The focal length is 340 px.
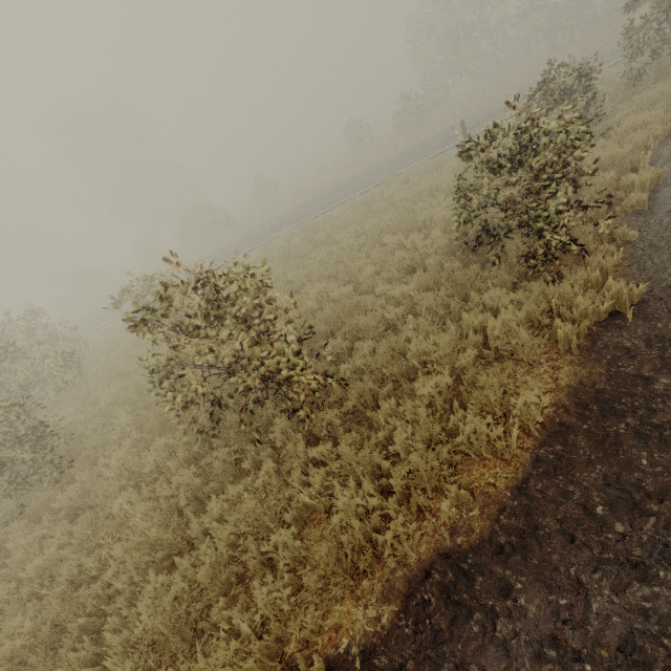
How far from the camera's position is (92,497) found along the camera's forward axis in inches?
228

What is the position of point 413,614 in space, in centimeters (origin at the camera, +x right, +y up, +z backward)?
(69, -246, -295)

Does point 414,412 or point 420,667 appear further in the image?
point 414,412

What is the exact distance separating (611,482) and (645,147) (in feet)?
30.0

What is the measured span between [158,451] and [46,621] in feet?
7.72

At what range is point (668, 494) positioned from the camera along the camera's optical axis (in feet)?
9.37

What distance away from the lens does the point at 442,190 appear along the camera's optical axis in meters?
10.7

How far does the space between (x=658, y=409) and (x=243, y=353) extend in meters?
4.54

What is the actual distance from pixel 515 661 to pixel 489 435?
1852 mm

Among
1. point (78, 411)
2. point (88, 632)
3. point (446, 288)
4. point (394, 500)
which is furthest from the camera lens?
point (78, 411)

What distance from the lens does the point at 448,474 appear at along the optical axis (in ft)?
11.6

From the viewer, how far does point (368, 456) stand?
13.0ft

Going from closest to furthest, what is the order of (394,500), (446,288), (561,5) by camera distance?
(394,500) → (446,288) → (561,5)

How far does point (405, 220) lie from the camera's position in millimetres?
9453

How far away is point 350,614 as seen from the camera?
3146mm

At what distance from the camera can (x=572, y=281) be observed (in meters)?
4.93

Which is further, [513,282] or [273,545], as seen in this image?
[513,282]

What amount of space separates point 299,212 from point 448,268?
600 inches

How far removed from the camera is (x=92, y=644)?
3.94 meters

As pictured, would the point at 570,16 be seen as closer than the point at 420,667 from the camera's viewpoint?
No

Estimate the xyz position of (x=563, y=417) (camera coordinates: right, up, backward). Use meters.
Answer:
(2.55, -0.92, -3.75)
